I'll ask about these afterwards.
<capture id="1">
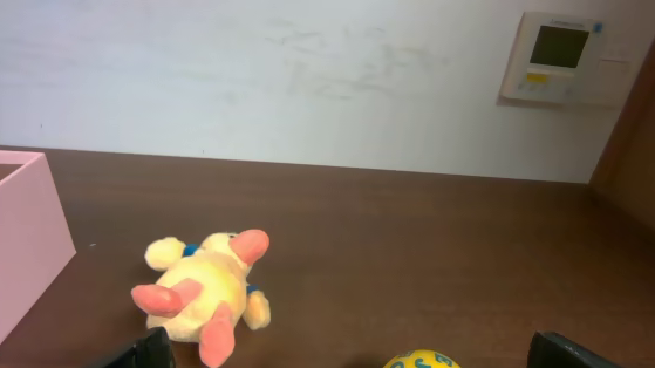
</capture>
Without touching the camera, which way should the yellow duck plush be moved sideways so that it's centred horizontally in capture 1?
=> right
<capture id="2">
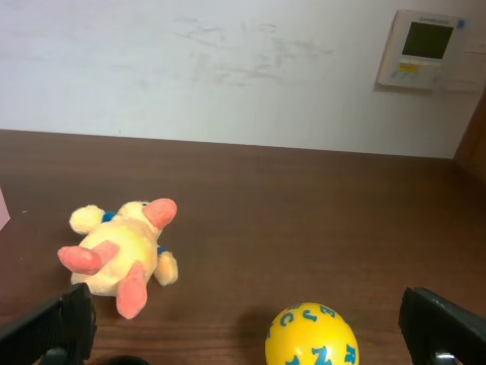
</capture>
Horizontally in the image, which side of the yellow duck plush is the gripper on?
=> right
